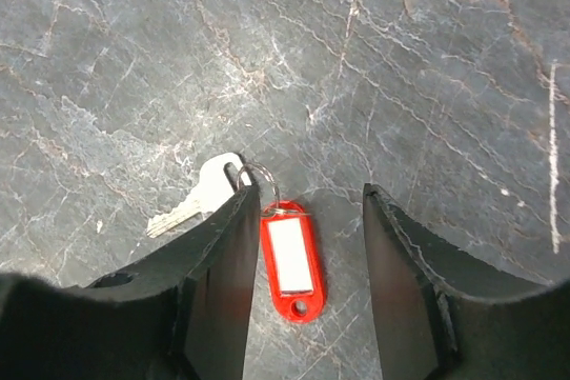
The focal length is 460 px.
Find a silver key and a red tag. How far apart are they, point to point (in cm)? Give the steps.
Silver key: at (210, 194), depth ≈ 18.9 cm
Red tag: at (285, 231), depth ≈ 17.9 cm
Offset in the image plane ≈ 3.4 cm
Depth offset = 18.9 - 17.9 = 1.0 cm
Distance = √(offset in the image plane² + depth offset²) = √(3.4² + 1.0²) = 3.5 cm
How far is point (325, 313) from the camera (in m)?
0.180
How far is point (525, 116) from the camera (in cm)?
16.6
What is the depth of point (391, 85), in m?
0.175
